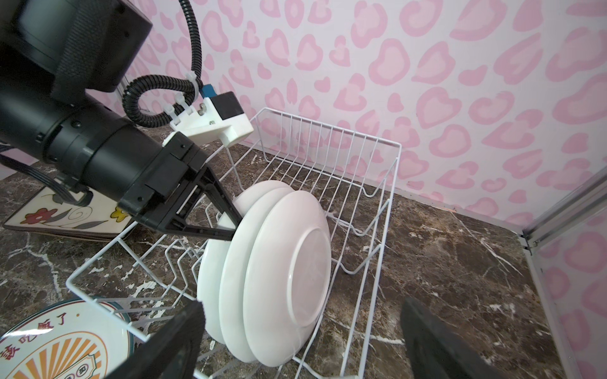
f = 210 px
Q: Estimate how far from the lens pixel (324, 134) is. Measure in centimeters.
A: 53.5
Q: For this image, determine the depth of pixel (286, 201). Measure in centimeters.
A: 24.2
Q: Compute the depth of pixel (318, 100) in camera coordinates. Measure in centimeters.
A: 48.9
